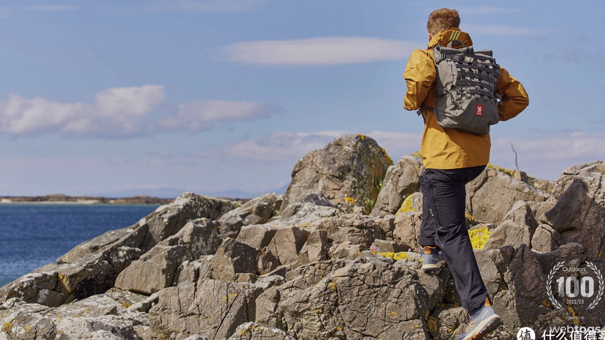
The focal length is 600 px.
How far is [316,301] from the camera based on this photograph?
759cm

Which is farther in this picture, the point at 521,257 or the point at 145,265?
the point at 145,265

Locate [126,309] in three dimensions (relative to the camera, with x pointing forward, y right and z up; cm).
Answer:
(973, -286, -227)

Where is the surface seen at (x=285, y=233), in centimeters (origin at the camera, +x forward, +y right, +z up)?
(1045, -29, -112)

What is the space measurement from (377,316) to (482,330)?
1.32 m

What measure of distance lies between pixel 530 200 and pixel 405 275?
529cm

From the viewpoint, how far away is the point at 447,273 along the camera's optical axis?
26.1 feet

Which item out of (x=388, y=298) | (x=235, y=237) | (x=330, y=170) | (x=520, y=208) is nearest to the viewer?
(x=388, y=298)

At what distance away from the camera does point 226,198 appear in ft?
53.5

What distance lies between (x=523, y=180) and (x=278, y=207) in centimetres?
616

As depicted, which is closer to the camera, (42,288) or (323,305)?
(323,305)

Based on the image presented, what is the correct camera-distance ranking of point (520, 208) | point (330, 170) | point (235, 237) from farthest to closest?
point (330, 170) → point (235, 237) → point (520, 208)

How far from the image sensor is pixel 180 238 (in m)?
11.6

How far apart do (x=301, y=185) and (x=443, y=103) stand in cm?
873

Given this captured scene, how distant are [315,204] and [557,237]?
16.8 feet

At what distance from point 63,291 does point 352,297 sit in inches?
239

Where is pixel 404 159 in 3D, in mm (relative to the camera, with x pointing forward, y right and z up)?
(13996, 2371, 247)

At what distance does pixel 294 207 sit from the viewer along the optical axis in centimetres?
1267

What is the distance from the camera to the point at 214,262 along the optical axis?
32.7 feet

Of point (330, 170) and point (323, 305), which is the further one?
point (330, 170)

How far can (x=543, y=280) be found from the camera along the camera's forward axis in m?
7.93

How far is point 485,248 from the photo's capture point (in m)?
8.88

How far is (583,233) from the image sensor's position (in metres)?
8.76
